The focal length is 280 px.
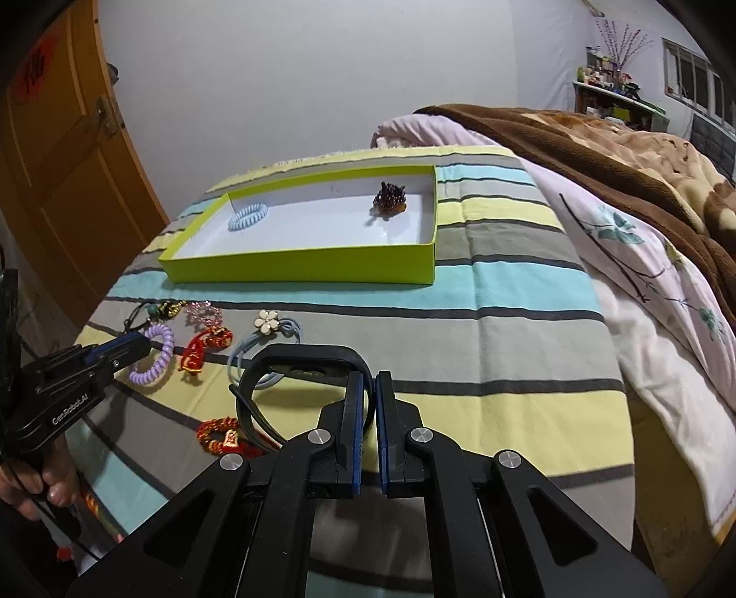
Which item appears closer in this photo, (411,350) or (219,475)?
(219,475)

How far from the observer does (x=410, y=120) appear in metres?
0.59

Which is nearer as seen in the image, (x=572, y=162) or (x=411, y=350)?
(x=411, y=350)

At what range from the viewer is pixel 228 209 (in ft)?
1.13

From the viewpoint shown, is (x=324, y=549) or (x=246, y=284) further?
(x=246, y=284)

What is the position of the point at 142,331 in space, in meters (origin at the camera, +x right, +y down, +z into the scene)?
(-0.229, 0.023, 0.223)

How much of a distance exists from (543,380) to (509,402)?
0.080ft

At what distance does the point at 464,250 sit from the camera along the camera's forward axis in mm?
213

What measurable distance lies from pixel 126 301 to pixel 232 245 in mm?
174

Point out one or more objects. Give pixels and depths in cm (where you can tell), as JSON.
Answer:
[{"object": "black wristband", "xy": [299, 364], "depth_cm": 12.5}, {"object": "lime-green box", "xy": [303, 269], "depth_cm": 20.7}, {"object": "light blue coil hair tie", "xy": [248, 215]}, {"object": "purple coil hair tie", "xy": [154, 359]}, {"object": "dark beaded clip", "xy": [388, 197], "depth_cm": 25.1}]

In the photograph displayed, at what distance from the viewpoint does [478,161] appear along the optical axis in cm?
33.5

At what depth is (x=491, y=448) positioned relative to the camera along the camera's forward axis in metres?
0.11

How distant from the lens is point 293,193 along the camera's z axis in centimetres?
32.3

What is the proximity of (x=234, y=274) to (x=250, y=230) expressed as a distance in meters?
0.09

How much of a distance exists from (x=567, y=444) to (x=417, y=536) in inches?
3.34

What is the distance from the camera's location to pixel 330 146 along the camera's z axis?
1.22m

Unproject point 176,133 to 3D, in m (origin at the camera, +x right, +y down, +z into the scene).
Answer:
(-0.881, -0.820, 0.907)

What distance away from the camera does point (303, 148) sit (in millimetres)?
1190
